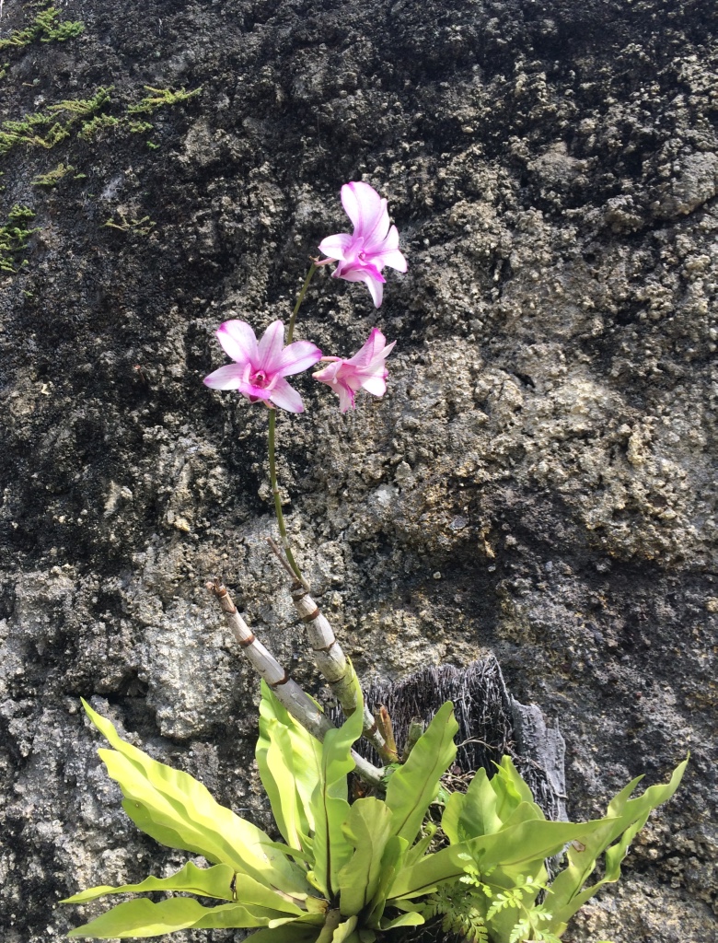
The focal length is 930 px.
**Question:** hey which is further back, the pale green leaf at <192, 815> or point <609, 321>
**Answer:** point <609, 321>

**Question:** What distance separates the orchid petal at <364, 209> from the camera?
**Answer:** 21.7 in

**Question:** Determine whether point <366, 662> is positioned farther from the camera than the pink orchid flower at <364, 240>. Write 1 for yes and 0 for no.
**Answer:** 1

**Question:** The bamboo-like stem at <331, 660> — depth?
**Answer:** 23.3 in

